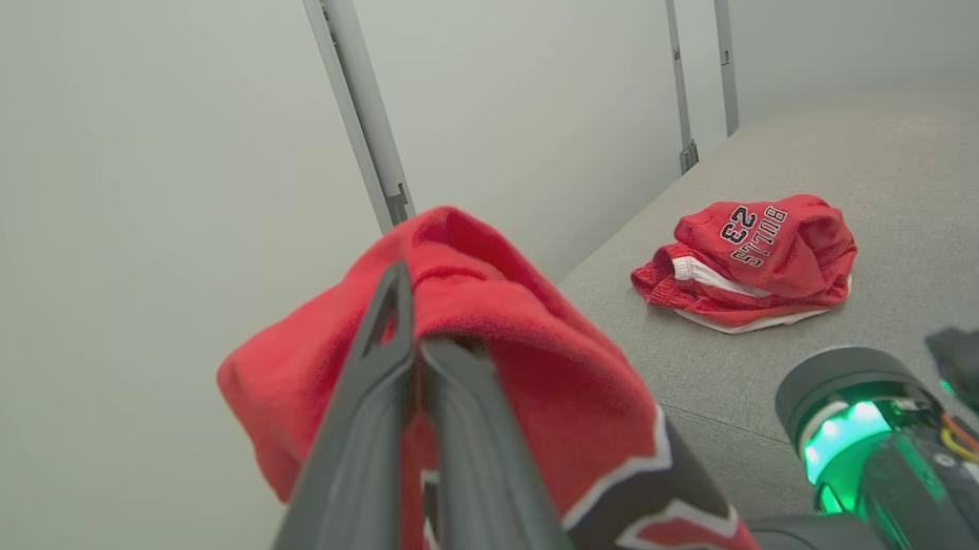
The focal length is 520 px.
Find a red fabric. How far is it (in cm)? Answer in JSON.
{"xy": [773, 245], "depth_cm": 44.0}
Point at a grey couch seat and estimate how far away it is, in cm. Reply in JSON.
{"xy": [932, 164], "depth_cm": 62.7}
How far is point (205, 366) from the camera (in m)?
0.60
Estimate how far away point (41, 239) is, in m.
0.49
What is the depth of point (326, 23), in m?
0.69
